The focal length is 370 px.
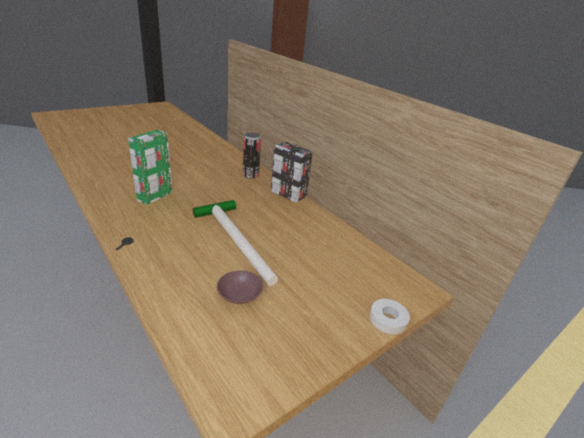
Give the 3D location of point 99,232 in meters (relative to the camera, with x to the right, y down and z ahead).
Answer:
(-0.443, 0.030, 0.848)

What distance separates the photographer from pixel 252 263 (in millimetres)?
787

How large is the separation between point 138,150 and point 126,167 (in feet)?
0.936

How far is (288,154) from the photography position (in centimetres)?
100.3

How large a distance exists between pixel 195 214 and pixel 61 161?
0.534 meters

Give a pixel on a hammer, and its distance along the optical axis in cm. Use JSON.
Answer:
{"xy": [237, 236], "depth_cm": 84.6}

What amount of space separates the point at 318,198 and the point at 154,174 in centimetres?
78.0

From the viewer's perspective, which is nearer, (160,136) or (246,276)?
(246,276)

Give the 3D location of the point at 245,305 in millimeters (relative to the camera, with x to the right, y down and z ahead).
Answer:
(-88, 164, 702)

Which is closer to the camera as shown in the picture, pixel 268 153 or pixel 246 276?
pixel 246 276

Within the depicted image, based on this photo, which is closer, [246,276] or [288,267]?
[246,276]

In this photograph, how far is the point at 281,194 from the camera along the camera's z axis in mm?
1077

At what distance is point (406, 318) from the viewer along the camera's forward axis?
2.255 feet

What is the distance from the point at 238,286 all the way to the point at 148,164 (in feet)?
1.358

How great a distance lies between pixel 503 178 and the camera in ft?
3.135

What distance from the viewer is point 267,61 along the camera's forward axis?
1608 millimetres

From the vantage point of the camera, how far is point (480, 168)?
0.995 m

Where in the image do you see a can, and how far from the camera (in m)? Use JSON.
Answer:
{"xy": [251, 155], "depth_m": 1.109}

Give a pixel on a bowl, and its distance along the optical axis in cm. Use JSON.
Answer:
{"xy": [239, 286], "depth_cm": 73.6}

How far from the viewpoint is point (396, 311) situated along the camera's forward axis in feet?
2.317
